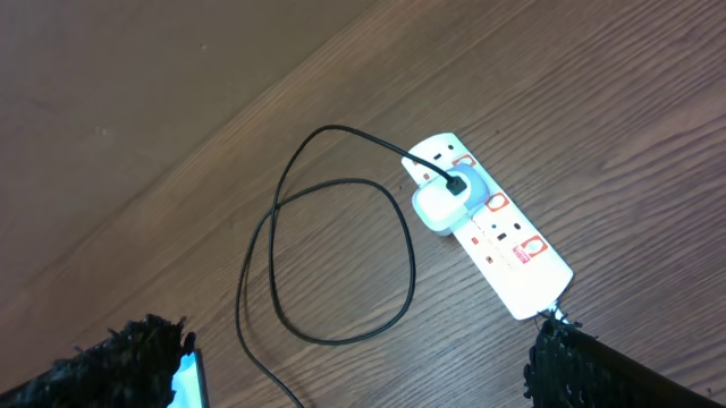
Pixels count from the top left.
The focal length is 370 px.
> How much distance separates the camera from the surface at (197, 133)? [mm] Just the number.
587
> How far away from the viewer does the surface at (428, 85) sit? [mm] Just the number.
459
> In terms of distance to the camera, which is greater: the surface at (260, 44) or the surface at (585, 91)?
surface at (260, 44)
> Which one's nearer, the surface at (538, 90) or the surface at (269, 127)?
surface at (538, 90)
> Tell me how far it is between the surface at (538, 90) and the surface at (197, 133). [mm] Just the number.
491
